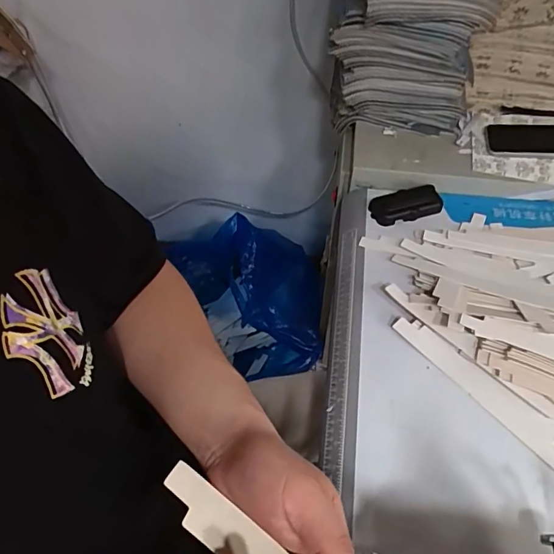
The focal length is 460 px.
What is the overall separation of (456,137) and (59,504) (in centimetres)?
72.6

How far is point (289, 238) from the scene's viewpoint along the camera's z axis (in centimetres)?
134.8

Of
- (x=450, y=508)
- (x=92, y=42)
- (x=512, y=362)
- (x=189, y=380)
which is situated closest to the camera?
(x=189, y=380)

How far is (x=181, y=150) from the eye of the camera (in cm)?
116.4

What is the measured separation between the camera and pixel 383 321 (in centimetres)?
59.3

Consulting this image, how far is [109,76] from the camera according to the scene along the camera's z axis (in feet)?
3.541

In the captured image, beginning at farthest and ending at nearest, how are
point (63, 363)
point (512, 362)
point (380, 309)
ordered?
1. point (380, 309)
2. point (512, 362)
3. point (63, 363)

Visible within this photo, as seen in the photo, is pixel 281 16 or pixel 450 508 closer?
pixel 450 508

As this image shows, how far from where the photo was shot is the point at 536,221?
688 mm

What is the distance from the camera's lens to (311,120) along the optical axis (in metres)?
1.072

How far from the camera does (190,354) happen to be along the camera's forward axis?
0.367 metres

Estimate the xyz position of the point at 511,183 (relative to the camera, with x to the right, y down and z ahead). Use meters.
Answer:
(0.356, -0.142, 0.692)

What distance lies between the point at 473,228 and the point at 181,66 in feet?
2.538

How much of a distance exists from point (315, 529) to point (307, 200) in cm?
101.6

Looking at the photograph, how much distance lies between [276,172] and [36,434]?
0.930 metres

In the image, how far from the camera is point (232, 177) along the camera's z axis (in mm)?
1198

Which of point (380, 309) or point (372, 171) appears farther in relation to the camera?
point (372, 171)

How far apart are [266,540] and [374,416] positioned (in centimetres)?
25.9

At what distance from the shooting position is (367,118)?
76.2 cm

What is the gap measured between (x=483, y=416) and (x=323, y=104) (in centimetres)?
76.8

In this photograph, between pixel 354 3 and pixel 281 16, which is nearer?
pixel 354 3

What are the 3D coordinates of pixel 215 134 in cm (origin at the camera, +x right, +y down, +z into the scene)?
(-15.4, -35.9, 114.9)

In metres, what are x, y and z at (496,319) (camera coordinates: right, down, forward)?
(0.257, 0.050, 0.534)
